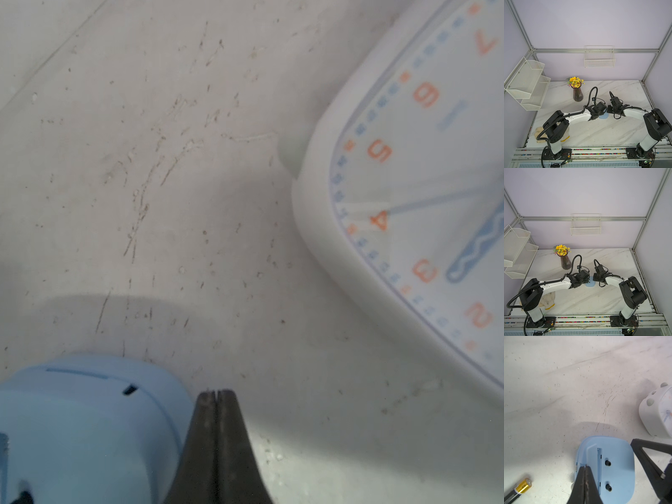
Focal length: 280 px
From the wrist camera view, how far is the white clock at pixel (462, 131) from the fingertips? I need it in inches. Round it. 4 inches
